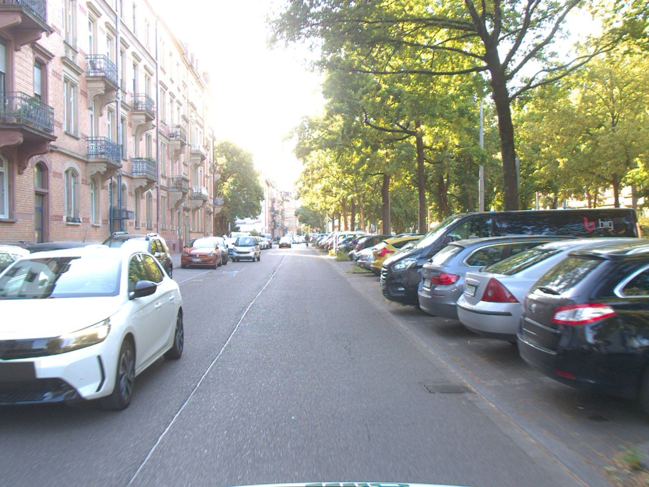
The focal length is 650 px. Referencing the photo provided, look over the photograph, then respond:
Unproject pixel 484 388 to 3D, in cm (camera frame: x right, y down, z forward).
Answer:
(167, 145, 685)

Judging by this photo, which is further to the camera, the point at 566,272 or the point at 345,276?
the point at 345,276

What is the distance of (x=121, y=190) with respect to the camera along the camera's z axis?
35338 mm

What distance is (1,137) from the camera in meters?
20.5

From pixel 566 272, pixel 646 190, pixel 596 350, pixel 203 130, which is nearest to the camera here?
pixel 596 350

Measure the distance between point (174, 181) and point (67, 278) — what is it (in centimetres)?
4250

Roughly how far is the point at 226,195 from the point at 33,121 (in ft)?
179

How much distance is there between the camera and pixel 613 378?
5.29m

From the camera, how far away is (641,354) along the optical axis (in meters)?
5.28

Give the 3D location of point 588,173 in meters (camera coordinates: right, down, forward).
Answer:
(12.71, -3.23, 31.53)

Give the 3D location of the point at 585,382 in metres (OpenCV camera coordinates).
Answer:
(2.13, 1.08, 5.35)

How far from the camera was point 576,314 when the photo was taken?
18.1 ft

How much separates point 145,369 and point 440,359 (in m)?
3.82

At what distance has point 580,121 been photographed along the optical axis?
30.3 metres

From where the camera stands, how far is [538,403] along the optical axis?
6225 mm

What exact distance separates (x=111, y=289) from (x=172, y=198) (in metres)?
42.9

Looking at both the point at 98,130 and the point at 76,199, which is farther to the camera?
the point at 98,130

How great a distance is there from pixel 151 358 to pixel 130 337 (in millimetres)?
918

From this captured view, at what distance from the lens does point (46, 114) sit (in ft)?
83.6

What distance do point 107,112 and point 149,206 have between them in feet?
35.0

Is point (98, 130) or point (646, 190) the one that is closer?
point (98, 130)

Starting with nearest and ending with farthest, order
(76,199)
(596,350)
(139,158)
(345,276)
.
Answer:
(596,350) < (345,276) < (76,199) < (139,158)

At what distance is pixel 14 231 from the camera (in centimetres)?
2232
